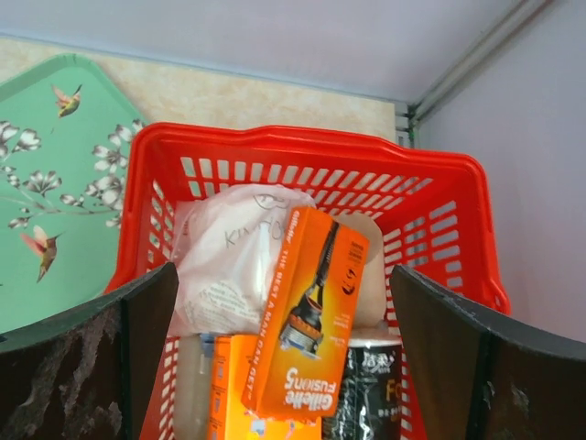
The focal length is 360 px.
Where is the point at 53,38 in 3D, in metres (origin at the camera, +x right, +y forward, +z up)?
(-0.353, 0.522, 0.272)

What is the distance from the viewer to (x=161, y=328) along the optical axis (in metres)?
0.130

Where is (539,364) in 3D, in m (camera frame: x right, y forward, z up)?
(0.043, 0.062, -0.025)

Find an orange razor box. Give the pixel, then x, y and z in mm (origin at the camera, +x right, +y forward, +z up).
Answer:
(307,312), at (12, 312, -77)

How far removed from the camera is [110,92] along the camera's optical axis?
52.2 centimetres

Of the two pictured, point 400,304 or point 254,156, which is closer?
point 400,304

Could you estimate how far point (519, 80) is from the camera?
0.449 m

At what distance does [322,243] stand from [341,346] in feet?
0.326

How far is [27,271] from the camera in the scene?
0.447 m

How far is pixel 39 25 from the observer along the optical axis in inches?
19.77

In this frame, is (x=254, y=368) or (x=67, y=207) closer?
(x=254, y=368)

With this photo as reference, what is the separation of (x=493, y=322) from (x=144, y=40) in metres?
0.591

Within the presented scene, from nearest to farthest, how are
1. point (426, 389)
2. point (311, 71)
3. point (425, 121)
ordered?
point (426, 389) → point (311, 71) → point (425, 121)

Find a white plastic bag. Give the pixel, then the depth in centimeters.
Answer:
(229, 257), 31.8 centimeters

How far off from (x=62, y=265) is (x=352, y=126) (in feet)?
1.561

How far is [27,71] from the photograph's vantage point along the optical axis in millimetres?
497

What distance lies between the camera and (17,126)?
48.3cm

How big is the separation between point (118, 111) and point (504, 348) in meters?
0.569

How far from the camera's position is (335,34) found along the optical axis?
498mm

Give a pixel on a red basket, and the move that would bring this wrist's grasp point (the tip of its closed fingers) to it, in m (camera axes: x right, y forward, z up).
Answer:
(311, 151), offset (0.020, 0.163, 0.082)
